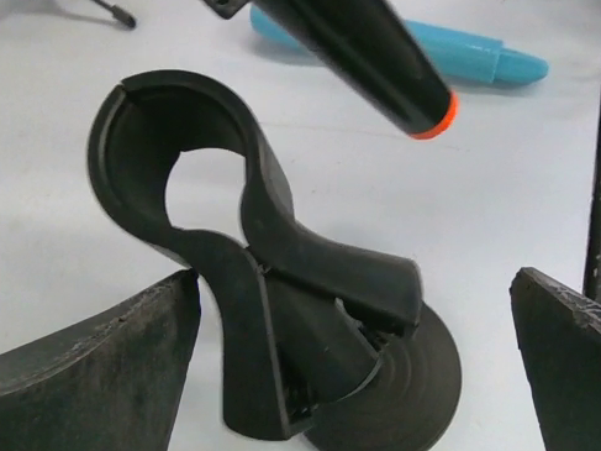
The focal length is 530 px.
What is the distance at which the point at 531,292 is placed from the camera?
0.128 meters

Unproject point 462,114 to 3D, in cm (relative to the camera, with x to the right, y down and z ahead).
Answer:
(12.2, -8.4, 38.9)

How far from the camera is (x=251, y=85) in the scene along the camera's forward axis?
44.7cm

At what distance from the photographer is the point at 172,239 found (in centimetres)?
13.6

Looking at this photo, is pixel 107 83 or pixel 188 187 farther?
pixel 107 83

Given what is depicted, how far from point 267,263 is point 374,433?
0.746 ft

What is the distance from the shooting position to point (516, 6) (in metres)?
0.413

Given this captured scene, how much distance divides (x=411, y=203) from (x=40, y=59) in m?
0.379

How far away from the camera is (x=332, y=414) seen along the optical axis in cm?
32.9

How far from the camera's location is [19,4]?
0.559m

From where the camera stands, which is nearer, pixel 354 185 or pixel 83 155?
pixel 354 185

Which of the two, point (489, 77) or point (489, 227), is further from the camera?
point (489, 77)

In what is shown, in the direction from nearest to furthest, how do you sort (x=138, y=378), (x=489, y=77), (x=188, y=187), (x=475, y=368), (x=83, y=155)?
(x=138, y=378) → (x=475, y=368) → (x=489, y=77) → (x=188, y=187) → (x=83, y=155)

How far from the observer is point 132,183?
0.486 feet

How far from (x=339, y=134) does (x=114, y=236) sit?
0.190 m

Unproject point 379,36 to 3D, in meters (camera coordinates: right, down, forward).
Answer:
(0.030, -0.071, 0.196)

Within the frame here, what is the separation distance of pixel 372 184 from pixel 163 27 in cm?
25.8

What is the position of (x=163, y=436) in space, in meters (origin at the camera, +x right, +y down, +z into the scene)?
(-0.031, 0.049, 0.127)

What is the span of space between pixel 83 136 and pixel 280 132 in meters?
0.174

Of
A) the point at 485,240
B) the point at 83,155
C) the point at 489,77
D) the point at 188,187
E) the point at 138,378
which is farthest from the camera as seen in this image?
the point at 83,155

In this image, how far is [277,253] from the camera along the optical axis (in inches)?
5.19

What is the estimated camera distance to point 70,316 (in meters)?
0.406

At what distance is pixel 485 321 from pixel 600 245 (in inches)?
3.59
